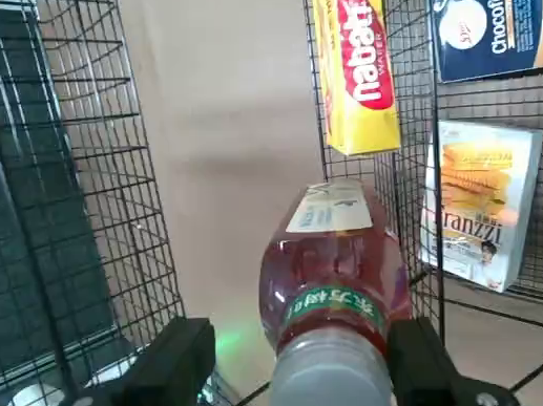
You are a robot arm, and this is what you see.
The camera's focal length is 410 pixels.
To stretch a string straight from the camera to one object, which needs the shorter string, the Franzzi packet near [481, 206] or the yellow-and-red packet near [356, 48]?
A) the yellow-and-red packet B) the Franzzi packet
A
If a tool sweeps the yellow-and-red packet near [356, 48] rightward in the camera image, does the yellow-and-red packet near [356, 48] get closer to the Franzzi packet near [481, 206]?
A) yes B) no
A
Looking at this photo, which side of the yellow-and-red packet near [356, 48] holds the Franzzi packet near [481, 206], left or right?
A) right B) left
A
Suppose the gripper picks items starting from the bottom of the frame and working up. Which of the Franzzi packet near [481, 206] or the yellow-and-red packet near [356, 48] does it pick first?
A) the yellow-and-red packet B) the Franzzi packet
B
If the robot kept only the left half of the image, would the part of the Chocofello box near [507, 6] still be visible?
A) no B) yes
A
